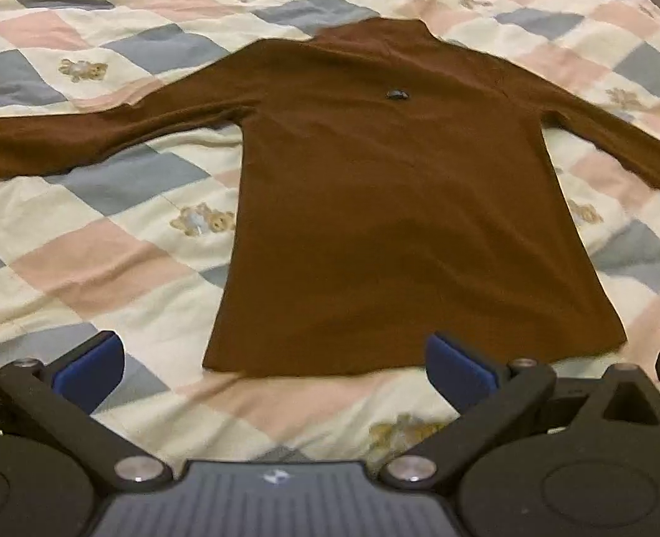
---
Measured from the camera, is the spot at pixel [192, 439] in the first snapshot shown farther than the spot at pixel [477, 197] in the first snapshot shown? no
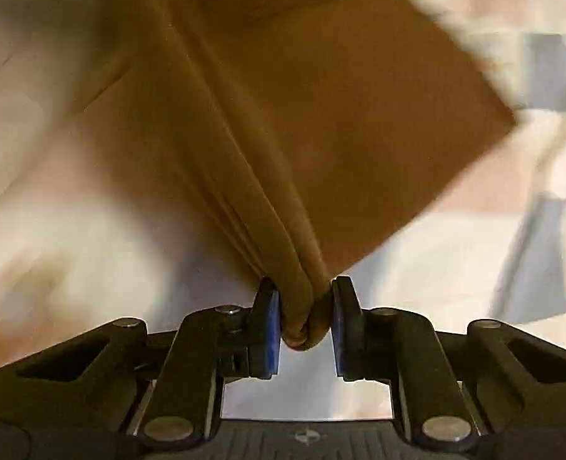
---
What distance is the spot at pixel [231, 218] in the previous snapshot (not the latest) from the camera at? 0.53 meters
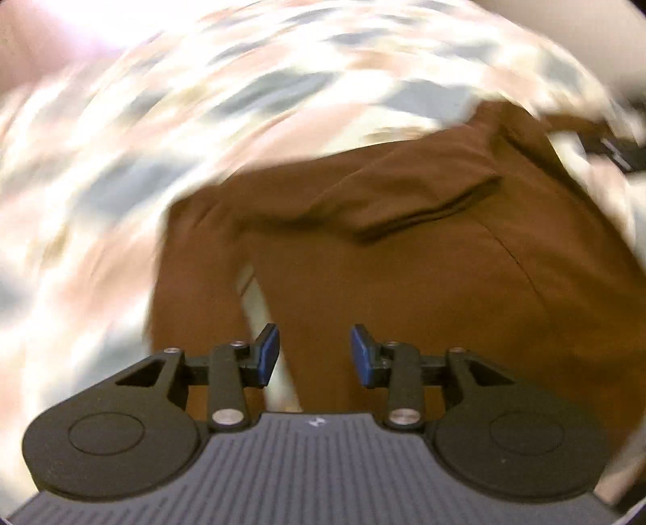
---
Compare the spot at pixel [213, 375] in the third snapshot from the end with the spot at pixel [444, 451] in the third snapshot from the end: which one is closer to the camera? the spot at pixel [444, 451] in the third snapshot from the end
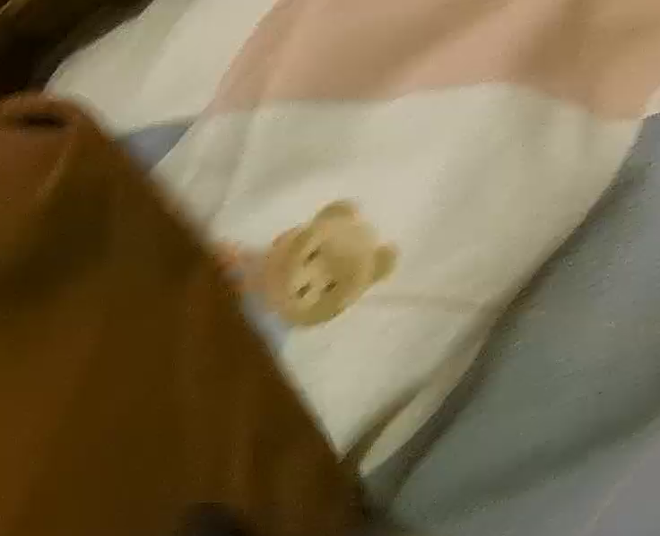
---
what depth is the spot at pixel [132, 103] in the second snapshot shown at 0.24 meters
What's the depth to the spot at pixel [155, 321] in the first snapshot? 0.46 meters
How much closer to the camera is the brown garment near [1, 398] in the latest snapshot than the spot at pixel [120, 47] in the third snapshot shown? 0.86 meters
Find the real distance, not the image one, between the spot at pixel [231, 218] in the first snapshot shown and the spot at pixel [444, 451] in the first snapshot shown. 0.49 meters
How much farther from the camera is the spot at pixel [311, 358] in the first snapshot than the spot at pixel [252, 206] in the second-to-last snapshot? 0.18 meters
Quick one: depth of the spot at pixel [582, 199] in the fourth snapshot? 0.16 meters
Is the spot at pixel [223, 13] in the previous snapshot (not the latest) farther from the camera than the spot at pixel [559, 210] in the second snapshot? yes
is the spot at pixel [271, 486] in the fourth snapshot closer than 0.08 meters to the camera no
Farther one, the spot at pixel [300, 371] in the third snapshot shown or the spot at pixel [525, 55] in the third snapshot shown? the spot at pixel [525, 55] in the third snapshot shown
